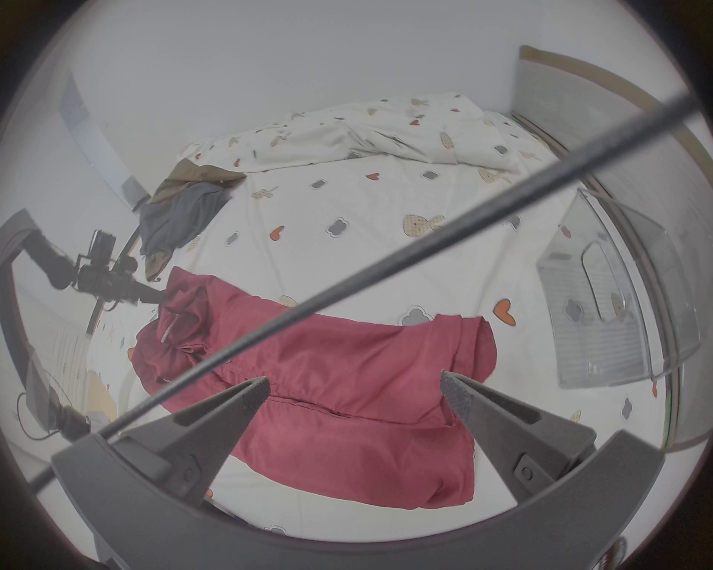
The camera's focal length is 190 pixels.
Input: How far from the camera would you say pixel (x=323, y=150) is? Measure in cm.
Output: 51.8cm
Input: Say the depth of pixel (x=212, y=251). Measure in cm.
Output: 41.8cm
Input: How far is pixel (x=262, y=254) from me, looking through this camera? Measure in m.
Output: 0.369m
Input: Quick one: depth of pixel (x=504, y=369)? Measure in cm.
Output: 19.2cm
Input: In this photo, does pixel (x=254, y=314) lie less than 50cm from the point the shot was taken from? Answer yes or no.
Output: yes
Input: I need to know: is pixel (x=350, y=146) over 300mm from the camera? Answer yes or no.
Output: yes
